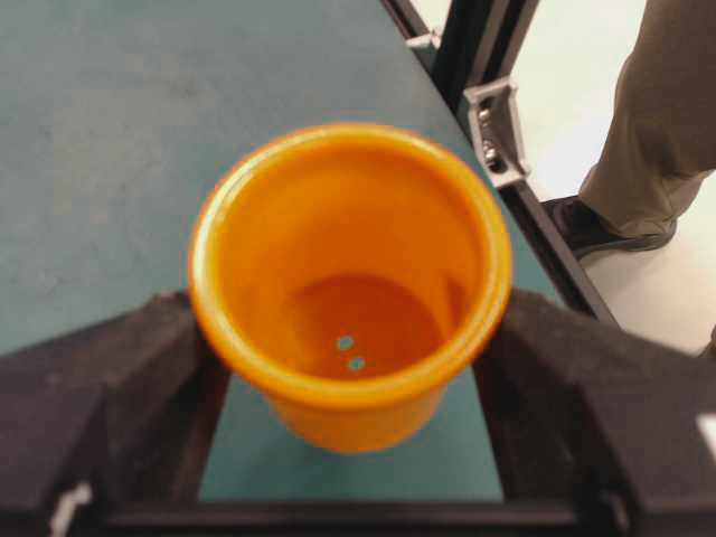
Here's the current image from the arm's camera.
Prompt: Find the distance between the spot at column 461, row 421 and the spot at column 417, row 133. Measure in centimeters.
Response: 10.0

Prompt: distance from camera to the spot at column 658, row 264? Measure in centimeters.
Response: 114.3

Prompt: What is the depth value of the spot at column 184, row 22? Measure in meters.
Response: 0.266

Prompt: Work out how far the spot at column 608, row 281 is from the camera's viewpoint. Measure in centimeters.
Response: 112.4

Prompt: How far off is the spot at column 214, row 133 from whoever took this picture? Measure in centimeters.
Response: 24.4

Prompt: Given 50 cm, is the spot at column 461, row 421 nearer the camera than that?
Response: yes

